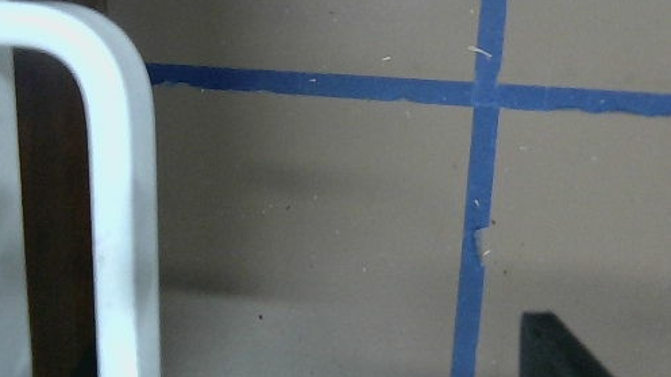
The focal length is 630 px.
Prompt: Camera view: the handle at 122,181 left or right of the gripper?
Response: I'm going with left.

